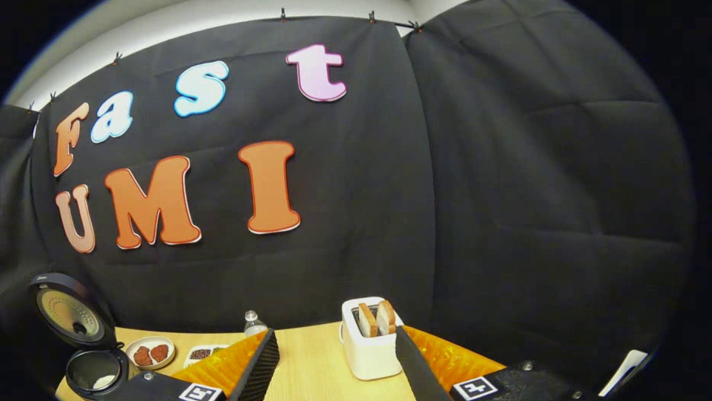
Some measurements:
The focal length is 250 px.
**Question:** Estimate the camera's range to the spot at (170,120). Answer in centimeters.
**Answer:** 58.5 centimeters.

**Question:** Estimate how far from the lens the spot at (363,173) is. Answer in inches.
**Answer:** 30.7 inches.

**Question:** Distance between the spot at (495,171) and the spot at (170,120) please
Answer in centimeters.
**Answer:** 102.7 centimeters.

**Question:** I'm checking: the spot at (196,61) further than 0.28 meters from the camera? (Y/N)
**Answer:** Y.

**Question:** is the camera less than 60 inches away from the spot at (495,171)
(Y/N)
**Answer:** Y.

